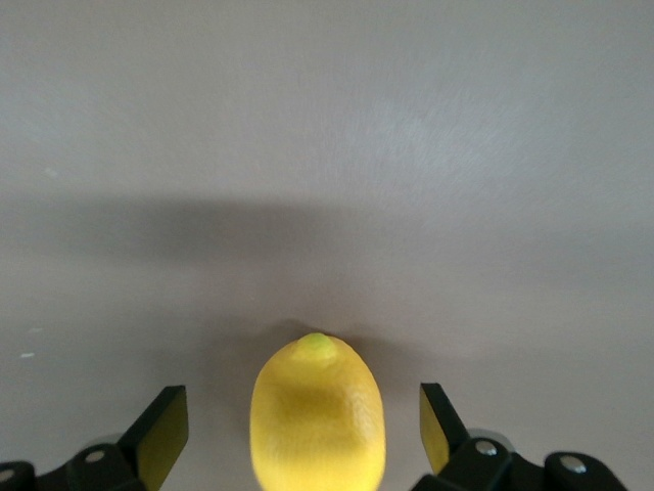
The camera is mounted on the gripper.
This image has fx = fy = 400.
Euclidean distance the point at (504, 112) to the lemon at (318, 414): 6.4 inches
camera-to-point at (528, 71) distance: 7.3 inches
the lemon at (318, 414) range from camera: 6.1 inches
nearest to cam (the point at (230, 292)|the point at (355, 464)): the point at (355, 464)
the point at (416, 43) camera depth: 7.3 inches
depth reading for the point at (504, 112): 7.4 inches
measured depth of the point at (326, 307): 8.1 inches
